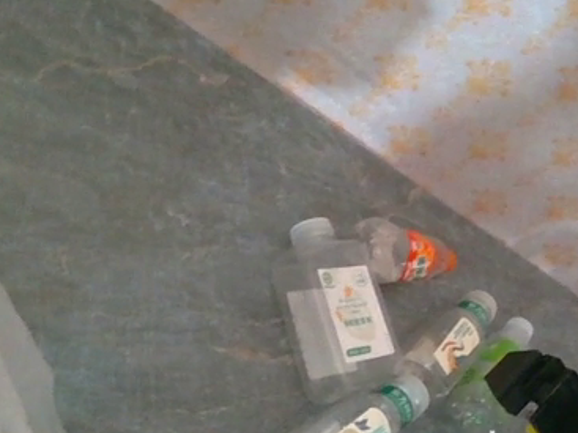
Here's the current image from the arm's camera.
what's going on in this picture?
some clear plastic bottles are bunched together on a grey surface, next to a pale cloth with an orange pattern.
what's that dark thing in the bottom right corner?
it looks like a black gripper finger.
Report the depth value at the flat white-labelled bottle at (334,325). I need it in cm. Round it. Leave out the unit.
52
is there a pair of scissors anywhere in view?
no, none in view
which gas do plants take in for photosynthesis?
carbon dioxide
